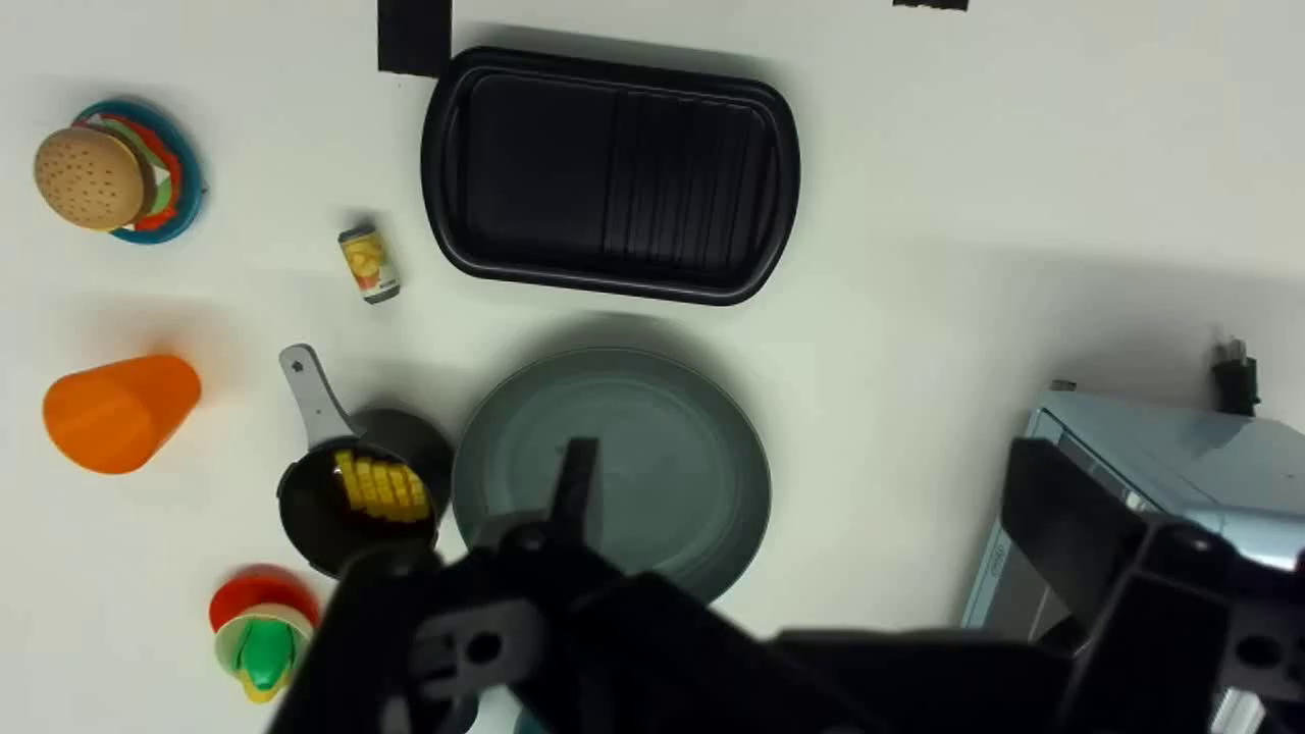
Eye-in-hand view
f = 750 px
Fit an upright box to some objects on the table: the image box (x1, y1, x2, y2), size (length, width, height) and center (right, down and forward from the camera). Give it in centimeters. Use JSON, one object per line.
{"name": "black tray", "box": [421, 48, 799, 305], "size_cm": [25.2, 15.1, 2.4], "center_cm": [-2.9, -13.0, 52.3]}

